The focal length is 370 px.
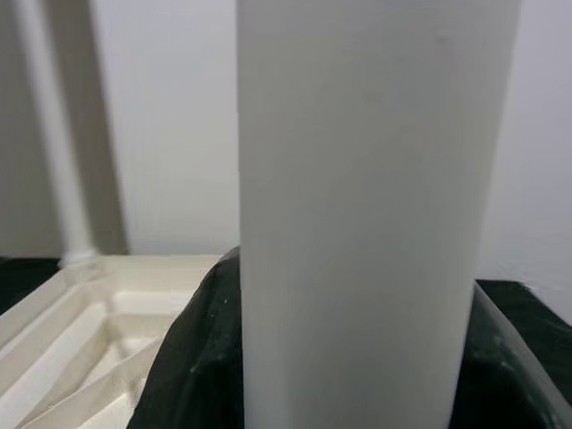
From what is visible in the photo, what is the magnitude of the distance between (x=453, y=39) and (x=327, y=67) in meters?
0.02

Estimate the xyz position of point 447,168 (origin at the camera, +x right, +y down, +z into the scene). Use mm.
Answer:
(26, -7, 60)

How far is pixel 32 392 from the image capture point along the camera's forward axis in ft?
1.15

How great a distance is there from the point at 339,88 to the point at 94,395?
39.4 centimetres

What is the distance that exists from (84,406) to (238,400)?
0.35 metres

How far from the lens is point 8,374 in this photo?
1.224 ft

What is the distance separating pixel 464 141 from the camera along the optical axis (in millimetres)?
60

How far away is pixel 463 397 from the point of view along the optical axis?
0.06m

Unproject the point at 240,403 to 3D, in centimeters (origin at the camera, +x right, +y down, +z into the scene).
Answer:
(-0.8, 3.1, 6.2)

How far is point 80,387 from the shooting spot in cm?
36.2

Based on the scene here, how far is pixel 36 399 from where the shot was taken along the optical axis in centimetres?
33.8

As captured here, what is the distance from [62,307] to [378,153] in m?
0.54

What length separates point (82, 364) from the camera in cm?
39.0

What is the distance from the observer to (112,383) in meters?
0.36

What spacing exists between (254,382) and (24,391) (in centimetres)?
39.8

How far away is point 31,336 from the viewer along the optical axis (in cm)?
43.1

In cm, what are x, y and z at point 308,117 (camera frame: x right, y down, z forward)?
(0.4, -1.5, 5.8)
